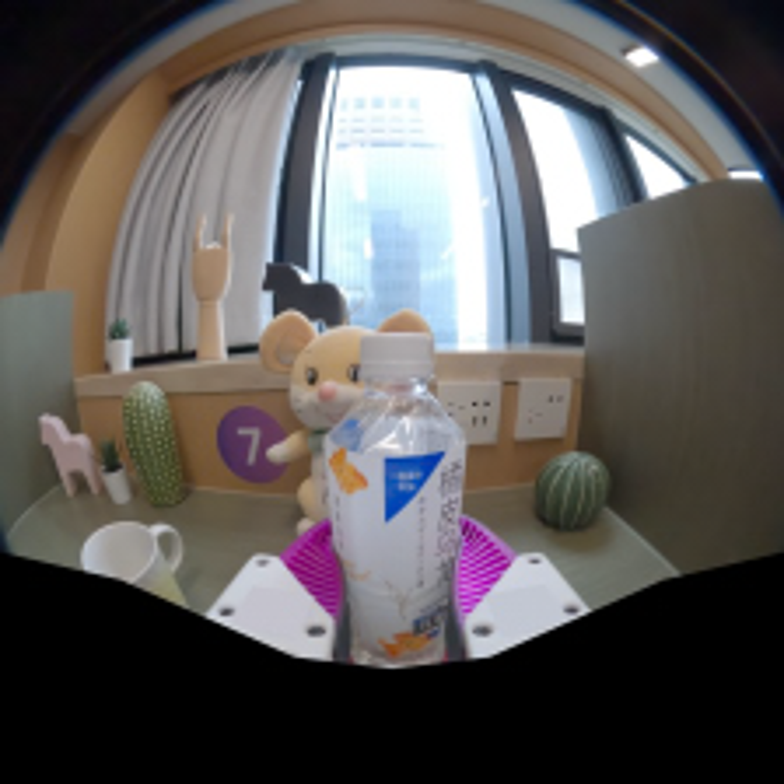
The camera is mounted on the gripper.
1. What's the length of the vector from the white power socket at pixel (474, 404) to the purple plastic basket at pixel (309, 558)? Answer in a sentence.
The real-world distance between the white power socket at pixel (474, 404) and the purple plastic basket at pixel (309, 558) is approximately 33.3 cm.
